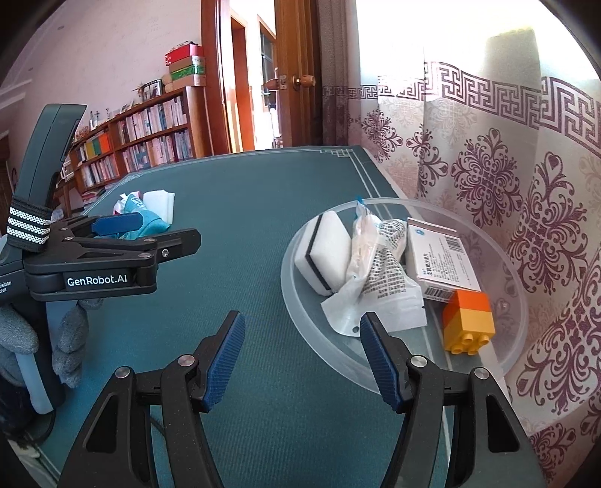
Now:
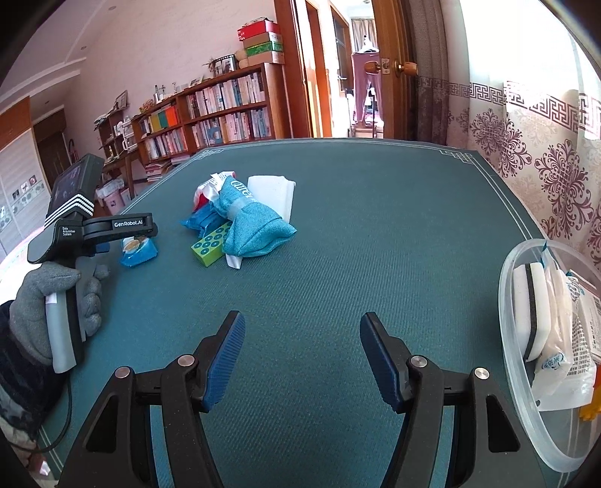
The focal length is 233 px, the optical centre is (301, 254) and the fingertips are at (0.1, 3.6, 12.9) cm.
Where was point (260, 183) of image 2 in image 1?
[149, 197]
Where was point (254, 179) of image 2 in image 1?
[146, 195]
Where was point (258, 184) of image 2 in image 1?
[148, 198]
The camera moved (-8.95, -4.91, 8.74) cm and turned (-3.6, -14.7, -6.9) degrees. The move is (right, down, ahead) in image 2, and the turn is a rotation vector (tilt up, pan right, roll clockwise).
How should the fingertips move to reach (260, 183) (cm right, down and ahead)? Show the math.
In image 1: (149, 197)
Lens distortion: too large to triangulate
Depth by eye ≈ 23.5 cm
Right of the camera ≈ -4.3 cm
Down from the camera ≈ -7.5 cm
Offset = (right, down, depth) - fingertips = (-4.3, -7.5, 23.5) - (0.1, 3.6, 12.9) = (-4.4, -11.1, 10.6) cm
Would closing now pinch that exact spot? no
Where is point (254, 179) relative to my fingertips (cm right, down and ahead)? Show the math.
In image 1: (146, 195)
Lens distortion: too large to triangulate
Depth by eye ≈ 23.9 cm
Right of the camera ≈ -5.0 cm
Down from the camera ≈ -8.1 cm
Offset = (right, down, depth) - fingertips = (-5.0, -8.1, 23.9) - (0.1, 3.6, 12.9) = (-5.1, -11.7, 11.0) cm
Would closing now pinch that exact spot? no
